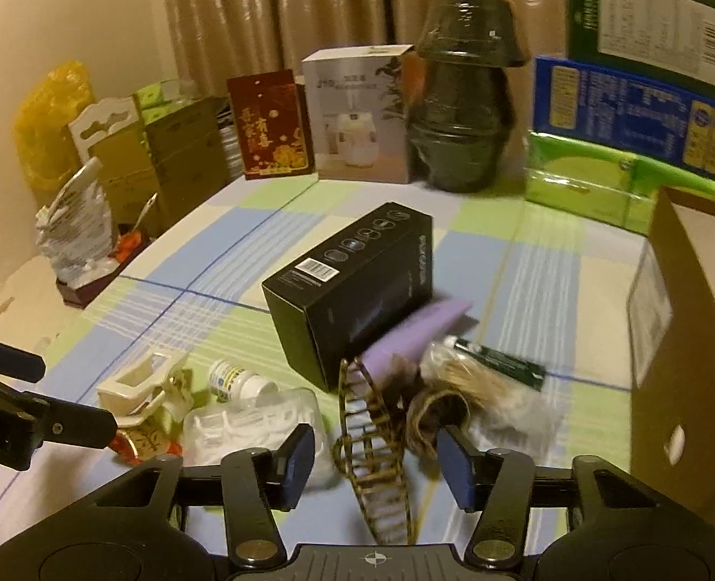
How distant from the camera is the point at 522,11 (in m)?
1.044

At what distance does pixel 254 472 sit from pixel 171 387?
19.7 cm

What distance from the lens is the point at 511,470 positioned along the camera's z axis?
7.8cm

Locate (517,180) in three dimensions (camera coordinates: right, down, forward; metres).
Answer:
(0.223, -0.161, 0.531)

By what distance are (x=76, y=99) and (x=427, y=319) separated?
154.0cm

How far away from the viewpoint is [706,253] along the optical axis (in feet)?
0.792

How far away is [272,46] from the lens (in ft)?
4.542

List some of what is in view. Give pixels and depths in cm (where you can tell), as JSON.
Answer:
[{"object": "brown mottled hair clip", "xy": [376, 482]}, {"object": "checked tablecloth", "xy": [537, 265], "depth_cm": 36.7}]

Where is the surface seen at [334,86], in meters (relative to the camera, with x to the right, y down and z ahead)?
(-0.032, -0.268, 0.484)

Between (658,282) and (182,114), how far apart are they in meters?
1.303

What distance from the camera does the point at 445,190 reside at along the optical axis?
1.680 feet

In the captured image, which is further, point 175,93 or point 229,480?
point 175,93

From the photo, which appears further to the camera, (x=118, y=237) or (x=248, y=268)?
(x=118, y=237)

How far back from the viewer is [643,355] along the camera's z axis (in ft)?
0.738

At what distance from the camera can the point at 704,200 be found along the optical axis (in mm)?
224

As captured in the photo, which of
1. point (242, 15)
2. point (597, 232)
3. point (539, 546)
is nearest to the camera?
point (539, 546)

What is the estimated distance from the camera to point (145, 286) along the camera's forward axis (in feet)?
1.346

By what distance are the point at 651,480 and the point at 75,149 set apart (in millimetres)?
1614
